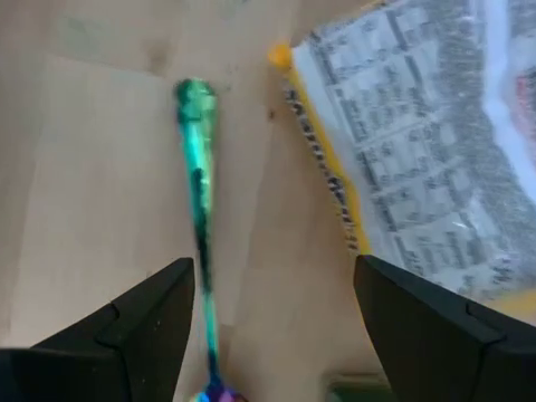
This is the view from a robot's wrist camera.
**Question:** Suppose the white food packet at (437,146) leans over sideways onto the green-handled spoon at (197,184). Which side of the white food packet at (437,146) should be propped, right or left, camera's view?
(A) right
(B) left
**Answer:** (B) left

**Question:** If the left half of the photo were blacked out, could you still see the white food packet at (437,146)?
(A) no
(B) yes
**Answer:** (B) yes

